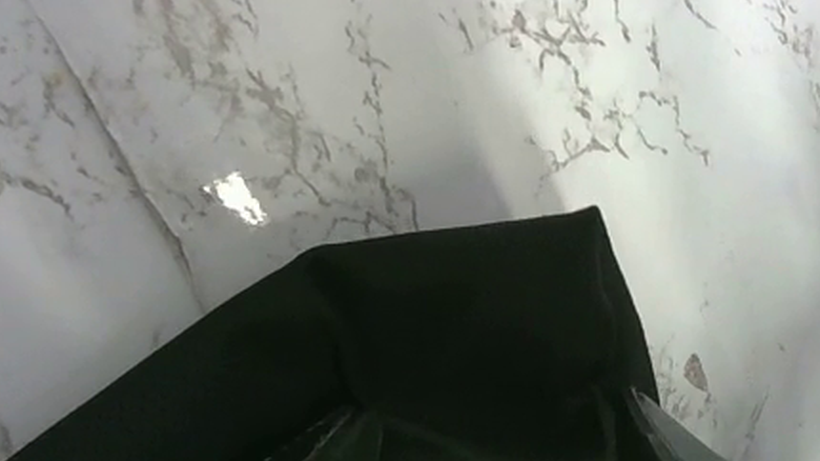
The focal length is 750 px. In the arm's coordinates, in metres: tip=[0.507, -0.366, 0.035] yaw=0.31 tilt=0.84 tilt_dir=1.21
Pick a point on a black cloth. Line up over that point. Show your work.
Black cloth: at (470, 334)
Where the gripper would land: (471, 397)
Gap right in the picture ≈ -0.002 m
Gap up in the picture ≈ 0.014 m
Picture right, in the arm's axes = (cos(yaw), sin(yaw)) = (cos(0.31), sin(0.31)) = (0.952, 0.305)
Picture up, in the arm's axes = (-sin(yaw), cos(yaw)) = (-0.305, 0.952)
Move = gap right × picture right + gap up × picture up = -0.002 × (0.952, 0.305) + 0.014 × (-0.305, 0.952) = (-0.006, 0.013) m
Goal = tip + move = (0.507, -0.366) + (-0.006, 0.013) = (0.501, -0.353) m
Length of the move = √((-0.006)² + 0.013²) = 0.014 m
Lined up already (within 0.02 m)? 0.014 < 0.02, so yes
